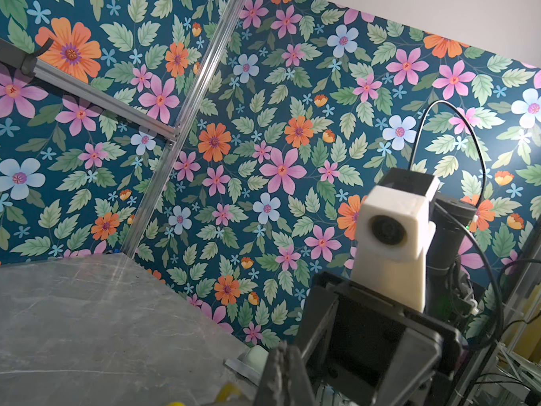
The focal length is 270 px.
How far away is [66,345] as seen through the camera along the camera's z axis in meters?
0.493

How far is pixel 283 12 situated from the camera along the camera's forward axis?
834 millimetres

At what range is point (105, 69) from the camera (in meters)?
0.640

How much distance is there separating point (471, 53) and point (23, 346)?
1.100m

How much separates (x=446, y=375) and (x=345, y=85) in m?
0.739

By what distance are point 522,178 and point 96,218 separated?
3.674ft

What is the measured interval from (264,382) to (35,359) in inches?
22.14

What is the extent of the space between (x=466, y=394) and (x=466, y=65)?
0.751 m

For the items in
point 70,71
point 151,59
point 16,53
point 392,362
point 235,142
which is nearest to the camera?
point 392,362

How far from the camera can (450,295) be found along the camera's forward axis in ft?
0.774

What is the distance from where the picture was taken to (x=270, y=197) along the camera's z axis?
2.660ft

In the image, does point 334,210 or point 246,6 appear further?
point 246,6

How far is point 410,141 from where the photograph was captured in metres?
0.692

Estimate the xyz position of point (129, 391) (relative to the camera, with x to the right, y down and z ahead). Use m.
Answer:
(-0.240, 0.303, 0.465)

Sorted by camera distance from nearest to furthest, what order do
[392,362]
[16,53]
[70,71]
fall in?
1. [392,362]
2. [16,53]
3. [70,71]

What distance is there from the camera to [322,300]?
180 mm

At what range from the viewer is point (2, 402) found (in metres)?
0.373

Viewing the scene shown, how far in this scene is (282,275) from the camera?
30.94 inches

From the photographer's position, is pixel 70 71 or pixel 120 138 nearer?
pixel 70 71

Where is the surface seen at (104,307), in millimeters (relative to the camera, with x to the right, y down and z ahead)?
(-373, 221, 620)

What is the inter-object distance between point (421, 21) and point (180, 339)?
100.2 cm

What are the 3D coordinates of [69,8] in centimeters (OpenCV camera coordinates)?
(-37.8, -34.4, 53.7)

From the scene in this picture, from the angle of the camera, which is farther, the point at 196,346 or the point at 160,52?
the point at 160,52
